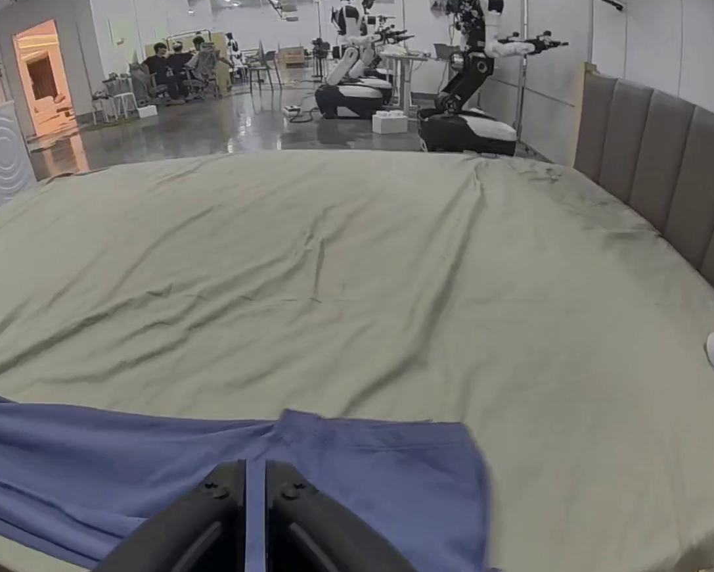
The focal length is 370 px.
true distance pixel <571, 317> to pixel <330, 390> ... 0.363 meters
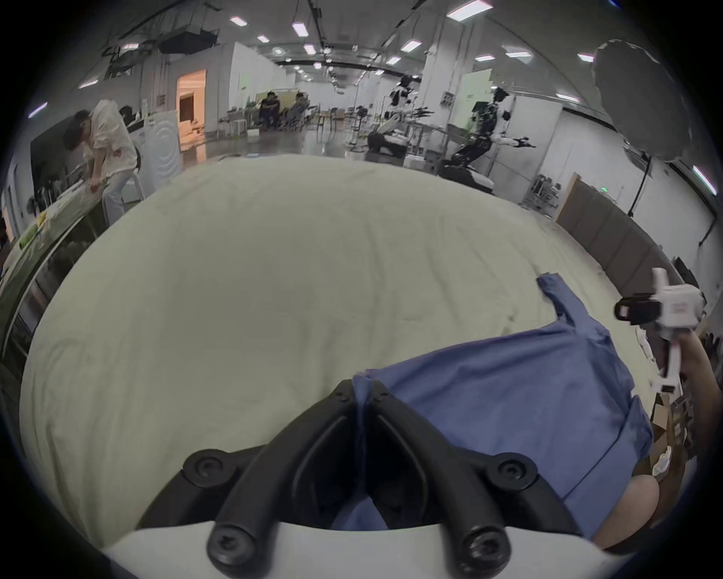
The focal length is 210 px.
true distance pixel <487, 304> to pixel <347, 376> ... 0.219 meters
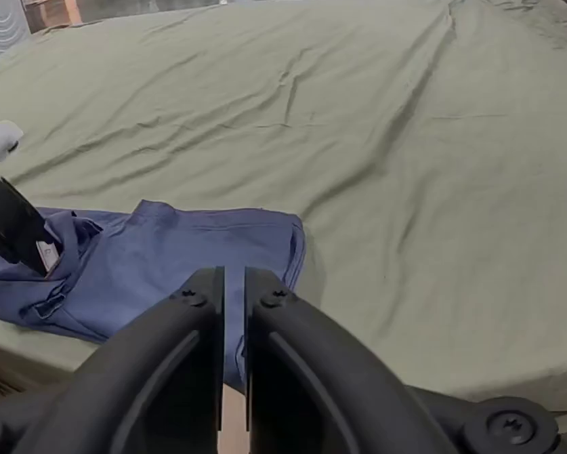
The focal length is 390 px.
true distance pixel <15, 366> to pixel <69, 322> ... 0.096 meters
